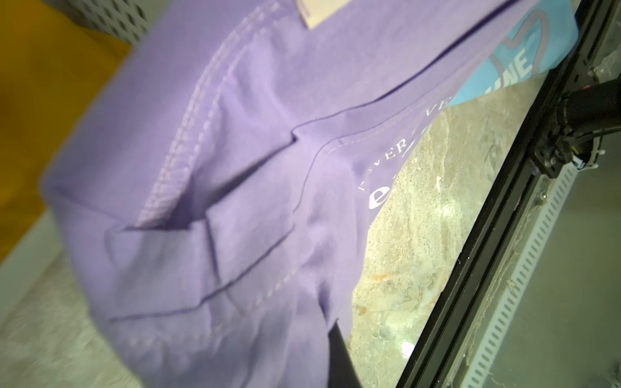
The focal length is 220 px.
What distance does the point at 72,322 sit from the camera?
0.606 feet

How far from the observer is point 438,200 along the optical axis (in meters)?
0.294

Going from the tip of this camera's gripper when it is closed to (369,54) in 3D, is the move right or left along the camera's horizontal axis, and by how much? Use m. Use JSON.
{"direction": "right", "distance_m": 0.019}

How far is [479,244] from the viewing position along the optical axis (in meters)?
0.312

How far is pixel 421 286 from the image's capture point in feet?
0.942

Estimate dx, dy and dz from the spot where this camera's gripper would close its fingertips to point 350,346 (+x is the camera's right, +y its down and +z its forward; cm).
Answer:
(5.1, 11.9, 16.5)

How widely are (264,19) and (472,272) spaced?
1.248 feet

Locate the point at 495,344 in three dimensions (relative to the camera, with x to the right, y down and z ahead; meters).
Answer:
(0.276, 0.205, 0.318)

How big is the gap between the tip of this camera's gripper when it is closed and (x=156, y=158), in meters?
0.081

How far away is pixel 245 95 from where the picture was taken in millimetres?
61

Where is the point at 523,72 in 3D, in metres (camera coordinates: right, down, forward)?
(0.318, -0.169, 0.319)

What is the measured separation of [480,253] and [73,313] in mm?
468

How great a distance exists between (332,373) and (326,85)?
0.078 metres

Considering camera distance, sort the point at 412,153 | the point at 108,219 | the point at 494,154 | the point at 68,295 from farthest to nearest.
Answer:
1. the point at 494,154
2. the point at 412,153
3. the point at 68,295
4. the point at 108,219

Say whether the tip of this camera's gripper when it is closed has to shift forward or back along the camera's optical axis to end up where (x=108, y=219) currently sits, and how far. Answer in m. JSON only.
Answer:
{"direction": "back", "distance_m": 0.037}

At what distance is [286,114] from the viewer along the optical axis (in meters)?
0.070

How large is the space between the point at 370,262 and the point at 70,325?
0.292 meters

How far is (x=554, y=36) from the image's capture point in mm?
326

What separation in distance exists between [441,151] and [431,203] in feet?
0.221

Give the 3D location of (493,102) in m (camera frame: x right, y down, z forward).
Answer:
(0.274, -0.128, 0.319)

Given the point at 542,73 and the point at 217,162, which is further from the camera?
the point at 542,73

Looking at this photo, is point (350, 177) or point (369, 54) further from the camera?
point (350, 177)

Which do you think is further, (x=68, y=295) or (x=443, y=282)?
(x=443, y=282)

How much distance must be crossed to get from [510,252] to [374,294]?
23.0cm

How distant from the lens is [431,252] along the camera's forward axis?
0.292 m

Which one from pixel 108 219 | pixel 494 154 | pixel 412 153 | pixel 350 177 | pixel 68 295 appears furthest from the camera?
pixel 494 154

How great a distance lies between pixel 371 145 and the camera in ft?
0.366
